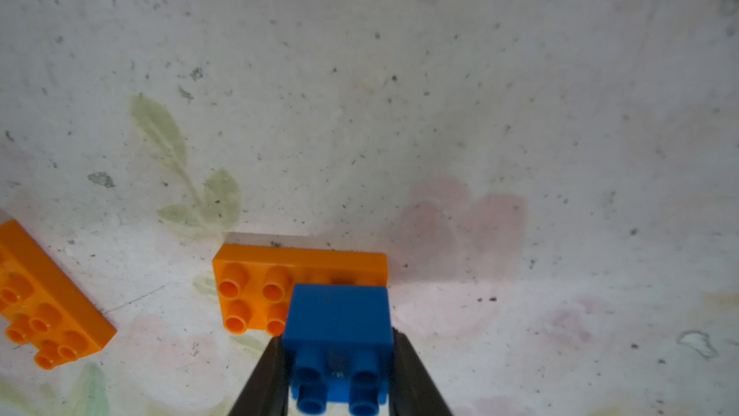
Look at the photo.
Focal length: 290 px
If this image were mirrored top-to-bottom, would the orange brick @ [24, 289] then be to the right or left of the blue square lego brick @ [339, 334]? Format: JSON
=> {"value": "left"}
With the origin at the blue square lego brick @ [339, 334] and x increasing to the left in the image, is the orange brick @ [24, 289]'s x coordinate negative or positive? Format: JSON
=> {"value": "positive"}
